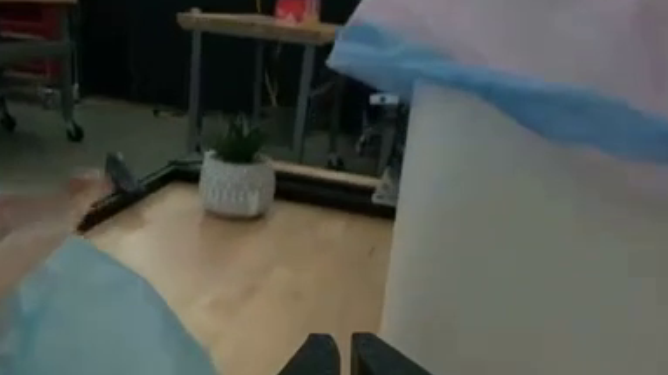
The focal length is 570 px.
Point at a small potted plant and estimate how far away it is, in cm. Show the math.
Position in the image: (236, 171)
Opposite edges: (237, 117), (237, 217)
Span in pixels = 217 - 117 = 100 px
Real span ≈ 13.0 cm
Depth = focal length · real span / span in pixels = 570 · 13.0 / 100 = 74.1 cm
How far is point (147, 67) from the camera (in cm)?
446.4
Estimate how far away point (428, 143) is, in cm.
26.8
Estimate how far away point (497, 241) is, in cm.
26.9
